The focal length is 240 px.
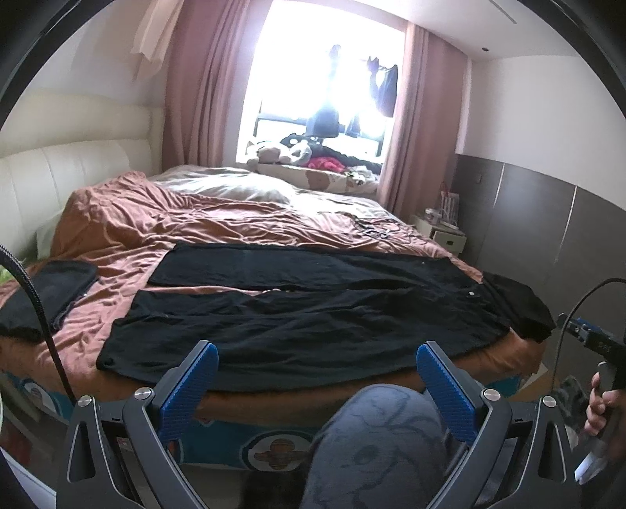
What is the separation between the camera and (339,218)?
1.137 metres

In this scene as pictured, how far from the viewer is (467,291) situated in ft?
2.194

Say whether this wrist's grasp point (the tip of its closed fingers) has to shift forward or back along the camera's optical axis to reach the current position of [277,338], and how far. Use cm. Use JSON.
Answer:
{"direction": "forward", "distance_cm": 25.2}

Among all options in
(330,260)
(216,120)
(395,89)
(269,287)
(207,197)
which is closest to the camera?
(269,287)

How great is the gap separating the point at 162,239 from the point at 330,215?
0.779 meters

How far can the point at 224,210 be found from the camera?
3.351 ft

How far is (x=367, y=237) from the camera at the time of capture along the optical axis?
38.23 inches

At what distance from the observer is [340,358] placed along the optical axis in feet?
1.225

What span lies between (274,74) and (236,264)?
213.2cm

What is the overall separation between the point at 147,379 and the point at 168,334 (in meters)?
0.102

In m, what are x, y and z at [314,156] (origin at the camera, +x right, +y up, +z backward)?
(0.004, 0.988, -1.907)

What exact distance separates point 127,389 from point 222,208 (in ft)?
3.112

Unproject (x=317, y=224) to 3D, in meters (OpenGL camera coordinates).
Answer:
(0.017, 0.197, -1.015)

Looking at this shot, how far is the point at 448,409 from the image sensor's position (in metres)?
0.073

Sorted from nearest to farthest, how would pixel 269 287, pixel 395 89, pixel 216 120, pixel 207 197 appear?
pixel 269 287 < pixel 207 197 < pixel 216 120 < pixel 395 89

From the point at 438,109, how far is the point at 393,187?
2.961ft

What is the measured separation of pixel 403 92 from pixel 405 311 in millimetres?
1881

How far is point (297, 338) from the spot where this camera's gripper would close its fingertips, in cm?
27.6

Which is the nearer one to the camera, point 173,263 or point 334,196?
point 173,263

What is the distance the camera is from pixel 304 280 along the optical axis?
0.596 metres

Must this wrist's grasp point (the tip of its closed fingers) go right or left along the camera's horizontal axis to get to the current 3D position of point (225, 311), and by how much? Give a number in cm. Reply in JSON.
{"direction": "left", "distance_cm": 16.7}

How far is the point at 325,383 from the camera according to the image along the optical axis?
32.2cm

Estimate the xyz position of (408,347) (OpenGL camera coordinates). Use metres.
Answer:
(0.181, -0.146, -0.418)

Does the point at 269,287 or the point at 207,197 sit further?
the point at 207,197

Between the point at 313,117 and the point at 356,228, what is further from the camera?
the point at 313,117

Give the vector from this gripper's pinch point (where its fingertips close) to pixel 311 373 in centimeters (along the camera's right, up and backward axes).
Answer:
(-0.3, -11.8, -20.3)

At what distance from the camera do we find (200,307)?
16.92 inches
